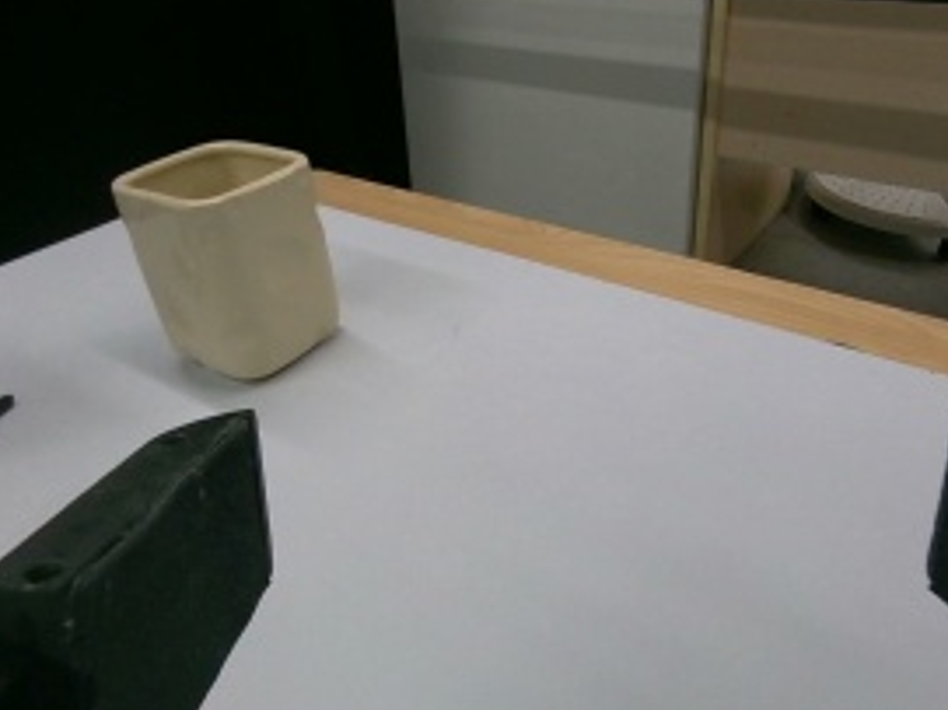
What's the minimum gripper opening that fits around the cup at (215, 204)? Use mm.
It's about 94 mm across.
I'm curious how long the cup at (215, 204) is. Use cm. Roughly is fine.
I'd say 13 cm.
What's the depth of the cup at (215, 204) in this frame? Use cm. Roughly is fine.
Around 36 cm.
